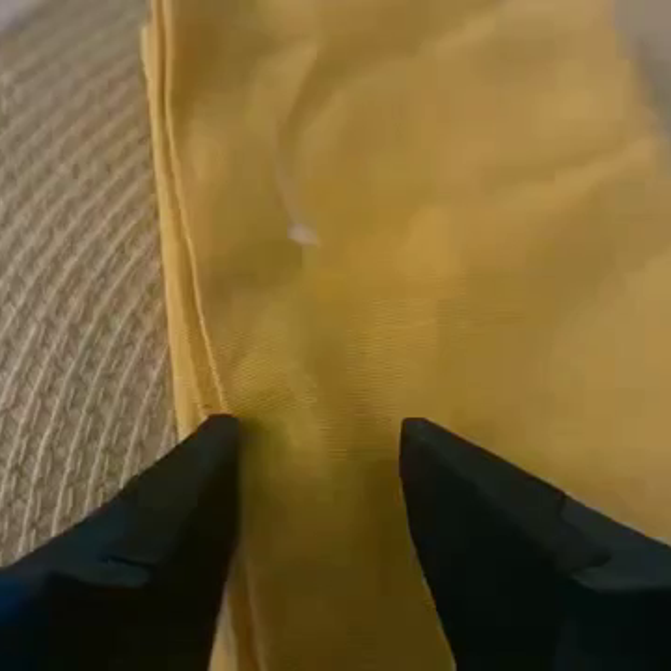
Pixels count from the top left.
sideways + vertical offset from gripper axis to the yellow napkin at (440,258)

right 2.8 cm and up 2.8 cm

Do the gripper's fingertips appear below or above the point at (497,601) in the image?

above

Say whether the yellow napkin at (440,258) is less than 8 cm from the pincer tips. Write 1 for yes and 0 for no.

1

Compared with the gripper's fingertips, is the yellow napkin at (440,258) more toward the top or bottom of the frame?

top

